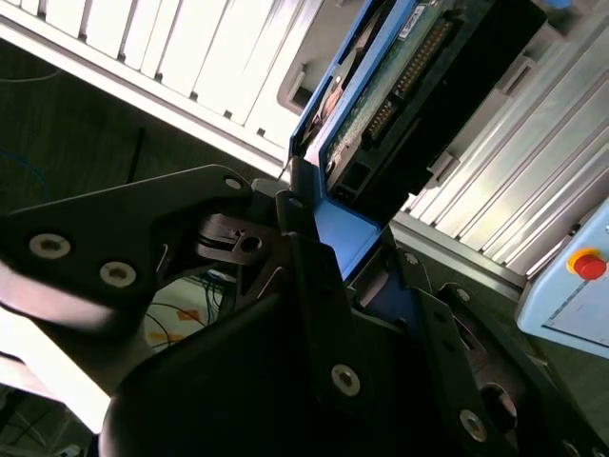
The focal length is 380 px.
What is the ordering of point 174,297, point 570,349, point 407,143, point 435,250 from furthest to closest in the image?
point 570,349 > point 174,297 > point 435,250 > point 407,143

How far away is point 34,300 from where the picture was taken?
6.3cm

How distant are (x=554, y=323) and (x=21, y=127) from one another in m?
1.568

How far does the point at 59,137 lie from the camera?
50.11 inches

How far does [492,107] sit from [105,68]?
404mm

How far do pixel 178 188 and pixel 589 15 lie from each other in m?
0.433

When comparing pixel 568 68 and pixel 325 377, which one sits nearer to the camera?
pixel 325 377

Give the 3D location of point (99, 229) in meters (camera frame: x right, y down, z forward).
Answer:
(-0.040, 0.001, 0.074)

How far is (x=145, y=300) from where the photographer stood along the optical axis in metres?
0.068

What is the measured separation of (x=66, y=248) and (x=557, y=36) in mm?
402

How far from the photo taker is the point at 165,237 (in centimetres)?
8.8

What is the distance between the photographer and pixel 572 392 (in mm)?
1880

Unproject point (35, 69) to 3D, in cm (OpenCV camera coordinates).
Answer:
(-83.5, -49.1, 116.2)

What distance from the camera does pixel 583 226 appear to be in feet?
1.398

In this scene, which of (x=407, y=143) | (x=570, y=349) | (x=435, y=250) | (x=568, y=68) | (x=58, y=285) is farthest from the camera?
(x=570, y=349)

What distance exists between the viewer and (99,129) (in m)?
1.252

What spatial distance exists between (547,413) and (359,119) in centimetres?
10.2

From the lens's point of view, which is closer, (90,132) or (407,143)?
(407,143)

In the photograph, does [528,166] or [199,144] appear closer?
[528,166]

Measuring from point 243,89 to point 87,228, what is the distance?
352mm

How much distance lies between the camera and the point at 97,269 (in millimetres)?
67

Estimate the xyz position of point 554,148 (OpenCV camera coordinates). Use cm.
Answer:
(27.8, -8.7, 41.3)

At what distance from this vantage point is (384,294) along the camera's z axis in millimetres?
118
